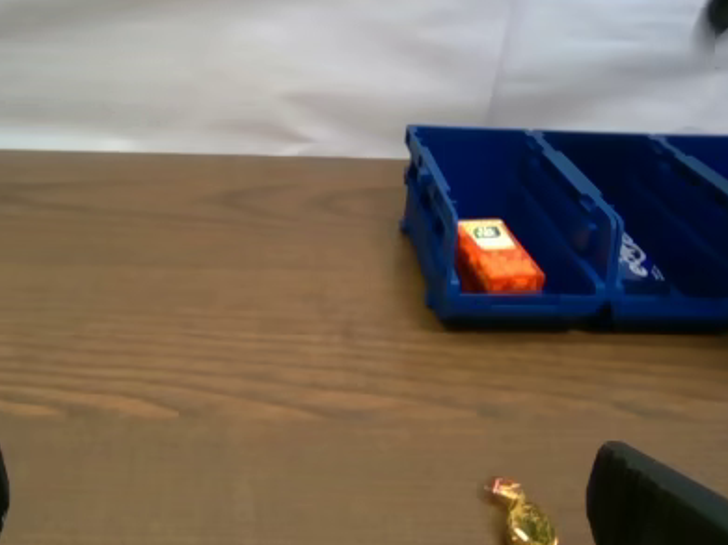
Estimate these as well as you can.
[request] Tell me: right or left, which way does the blue tray at [710, 196] have to move to be centred across the width of the photo?
[reply] Left
[request] Which vertical direction in the frame gets the orange candy at [498, 268] over to the gold candy at [531, 540]?
[reply] Down
[request] Look at the blue tray at [710, 196]: is the orange candy at [498, 268] to its left or its right in the photo?
[reply] Left
